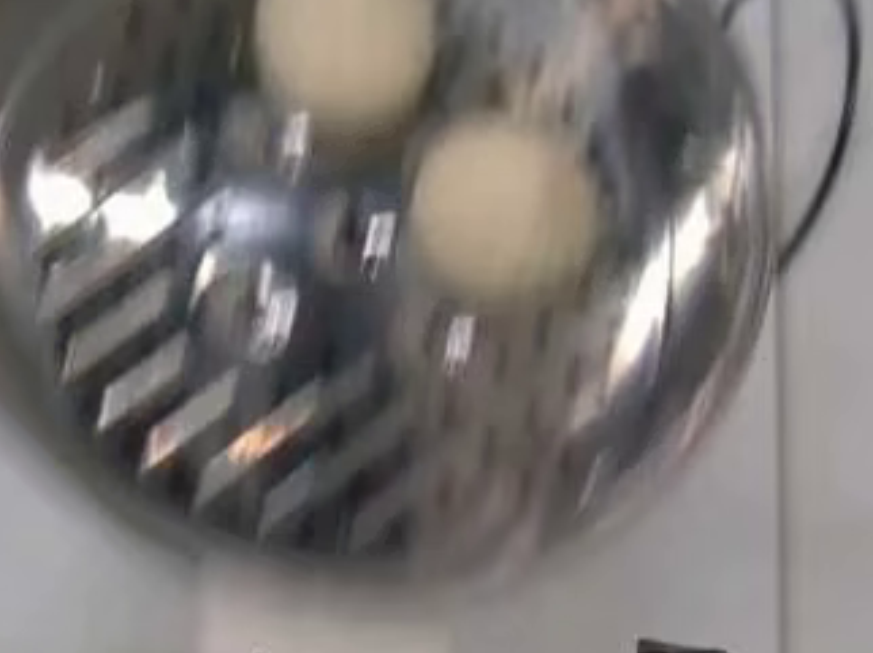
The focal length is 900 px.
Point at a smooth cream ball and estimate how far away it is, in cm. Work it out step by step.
Pixel: (505, 201)
Opposite edges: (410, 207), (597, 207)
Apparent size = 597 - 410 = 187 px
Physical size ~ 7.1 cm
Depth = focal length * physical size / apparent size = 900 * 7.1 / 187 = 34.2 cm
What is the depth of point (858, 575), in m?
0.522
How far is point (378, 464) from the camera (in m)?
0.357
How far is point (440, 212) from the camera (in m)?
0.341
